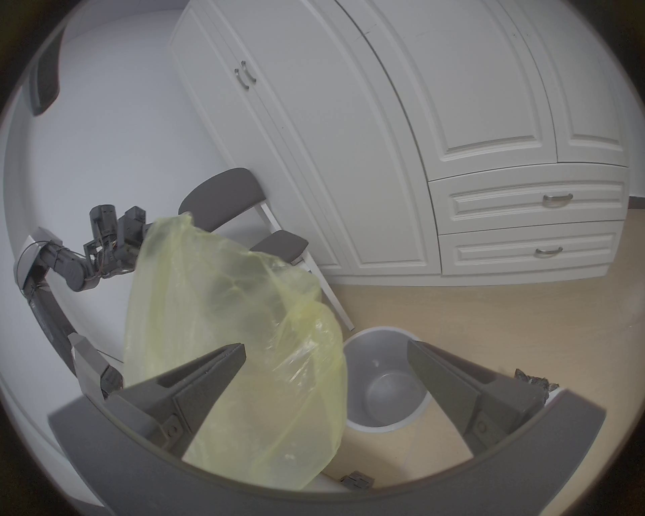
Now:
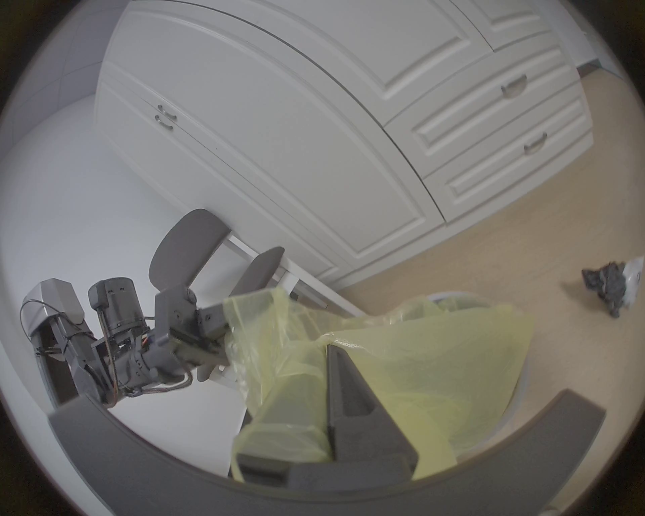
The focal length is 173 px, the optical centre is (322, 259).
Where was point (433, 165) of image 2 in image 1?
[453, 228]
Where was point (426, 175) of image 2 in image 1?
[443, 233]
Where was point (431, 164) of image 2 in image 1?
[452, 227]
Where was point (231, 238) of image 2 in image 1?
[263, 205]
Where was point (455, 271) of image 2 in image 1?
[429, 315]
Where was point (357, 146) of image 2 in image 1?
[400, 186]
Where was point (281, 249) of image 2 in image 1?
[307, 242]
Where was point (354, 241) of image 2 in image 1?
[363, 253]
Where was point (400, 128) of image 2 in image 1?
[442, 189]
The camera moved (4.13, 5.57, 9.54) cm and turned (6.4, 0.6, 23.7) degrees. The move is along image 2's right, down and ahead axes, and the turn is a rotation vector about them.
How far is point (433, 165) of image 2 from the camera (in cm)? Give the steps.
In image 1: (453, 228)
Lens distortion: too large to triangulate
Estimated depth ≈ 38.7 cm
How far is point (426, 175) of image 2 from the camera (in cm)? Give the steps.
In image 1: (443, 233)
Lens distortion: too large to triangulate
Estimated depth ≈ 41.3 cm
